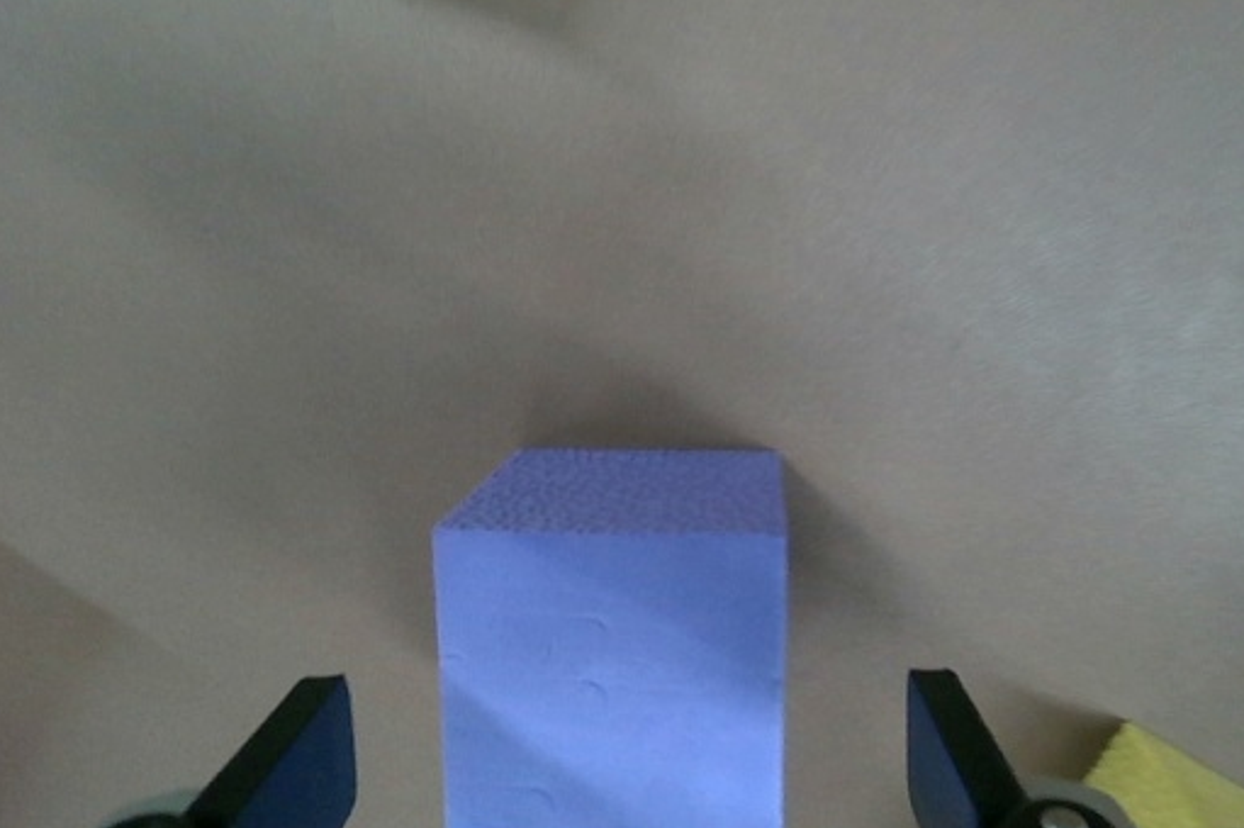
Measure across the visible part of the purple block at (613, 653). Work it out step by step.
Actual size ~ 5.7 cm
Edges: (442, 652), (786, 656)
Apparent size = sqrt((786 - 442)**2 + (656 - 652)**2) = 344 px
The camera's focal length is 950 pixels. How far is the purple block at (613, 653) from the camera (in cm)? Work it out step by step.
Distance from the camera = focal length * actual size / apparent size = 950 * 5.7 / 344 = 15.7 cm
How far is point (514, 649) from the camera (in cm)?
15.6
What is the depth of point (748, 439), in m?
0.212
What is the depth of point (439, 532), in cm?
15.6
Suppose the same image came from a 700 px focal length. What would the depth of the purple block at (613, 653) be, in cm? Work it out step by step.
Distance from the camera = focal length * actual size / apparent size = 700 * 5.7 / 344 = 11.6 cm
